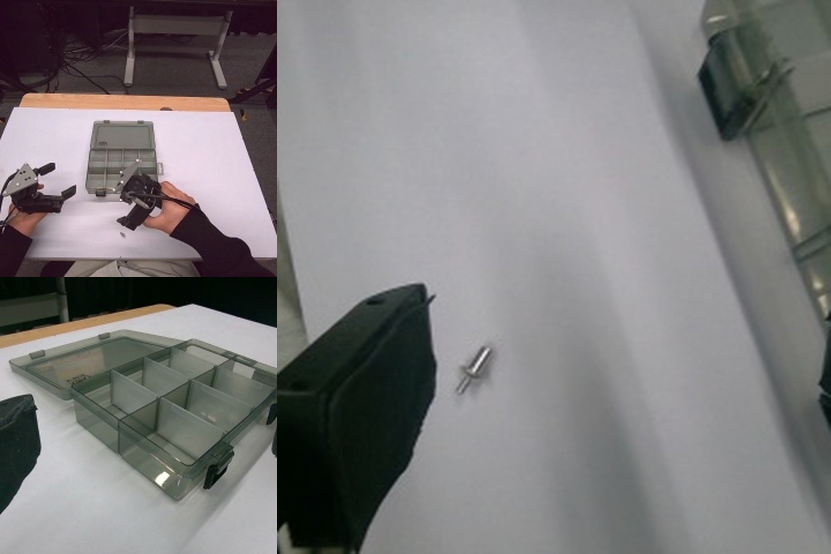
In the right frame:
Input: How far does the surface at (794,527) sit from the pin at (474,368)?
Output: 11.6 cm.
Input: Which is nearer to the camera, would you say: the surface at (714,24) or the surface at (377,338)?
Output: The surface at (377,338).
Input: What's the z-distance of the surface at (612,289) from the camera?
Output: 17.2 cm.
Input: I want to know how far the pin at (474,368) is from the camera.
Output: 16.7 cm.
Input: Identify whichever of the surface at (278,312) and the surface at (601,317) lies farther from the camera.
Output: The surface at (278,312).
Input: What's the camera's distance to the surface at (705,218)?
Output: 17.4 cm.
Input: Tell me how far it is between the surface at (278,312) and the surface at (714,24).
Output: 19.9 cm.
